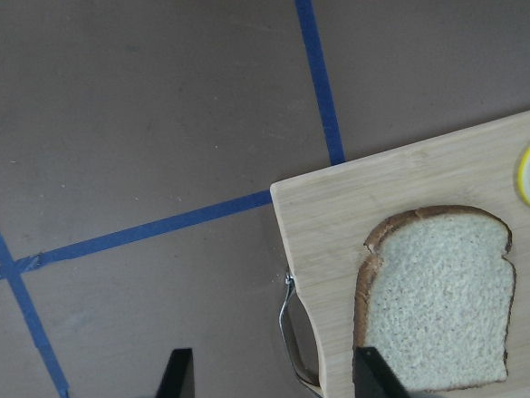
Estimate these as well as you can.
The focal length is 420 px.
fingertips → the bread at <436, 279> (cm): 17
